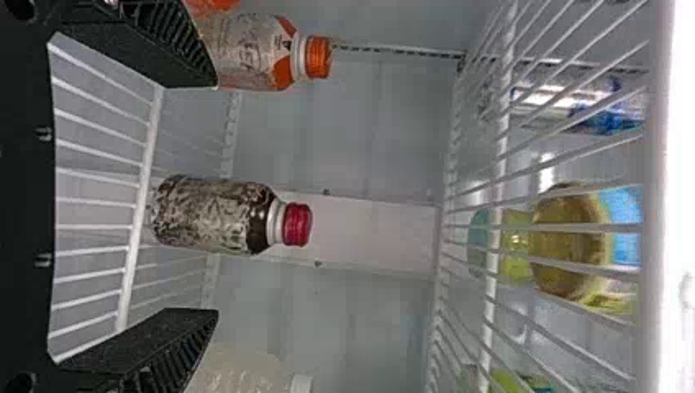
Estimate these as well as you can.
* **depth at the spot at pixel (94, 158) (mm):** 240
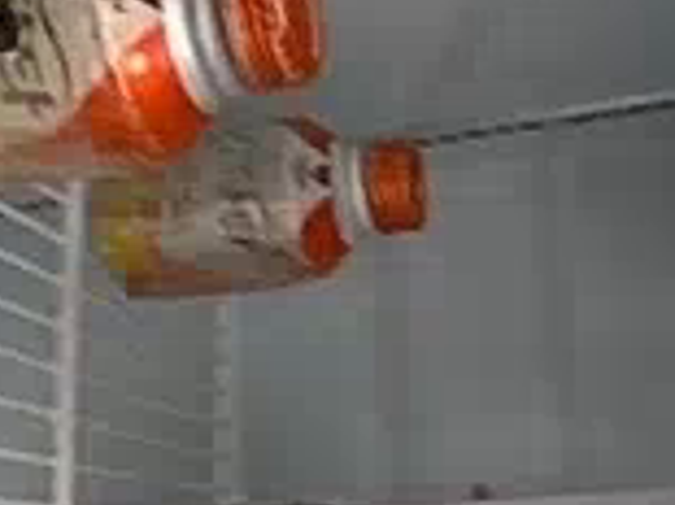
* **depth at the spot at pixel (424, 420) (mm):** 489
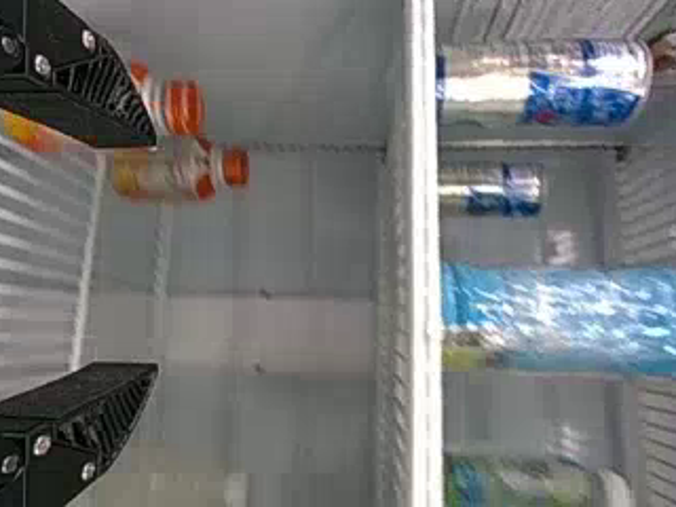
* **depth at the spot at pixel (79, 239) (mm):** 398
